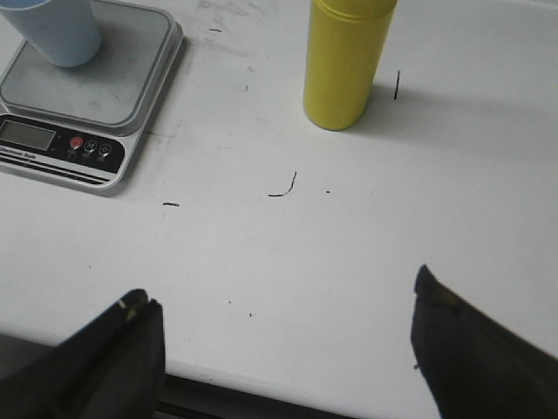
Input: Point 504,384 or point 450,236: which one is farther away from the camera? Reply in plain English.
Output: Farther: point 450,236
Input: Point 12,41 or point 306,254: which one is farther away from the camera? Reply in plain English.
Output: Farther: point 12,41
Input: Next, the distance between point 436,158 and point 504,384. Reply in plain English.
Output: approx 37.5cm
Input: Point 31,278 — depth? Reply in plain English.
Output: It's about 37.6cm away.
